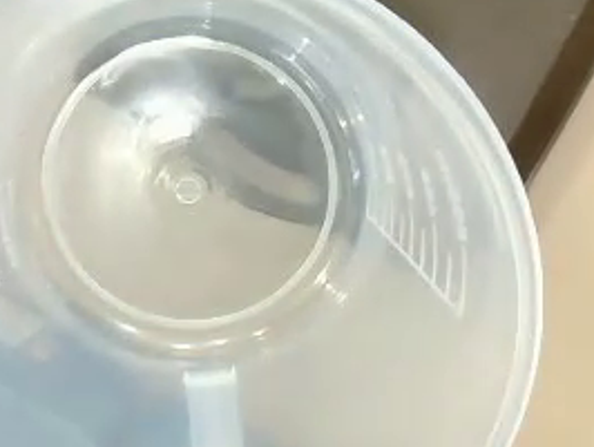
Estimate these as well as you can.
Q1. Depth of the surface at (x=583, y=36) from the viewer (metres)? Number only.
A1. 0.47

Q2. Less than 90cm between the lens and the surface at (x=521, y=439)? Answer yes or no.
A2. Yes

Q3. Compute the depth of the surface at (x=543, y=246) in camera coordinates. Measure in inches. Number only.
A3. 20

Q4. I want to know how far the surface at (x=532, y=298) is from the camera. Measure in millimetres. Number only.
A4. 103

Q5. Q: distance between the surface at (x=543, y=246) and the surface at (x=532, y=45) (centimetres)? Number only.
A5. 13

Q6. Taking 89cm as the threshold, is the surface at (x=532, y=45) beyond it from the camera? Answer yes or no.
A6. No

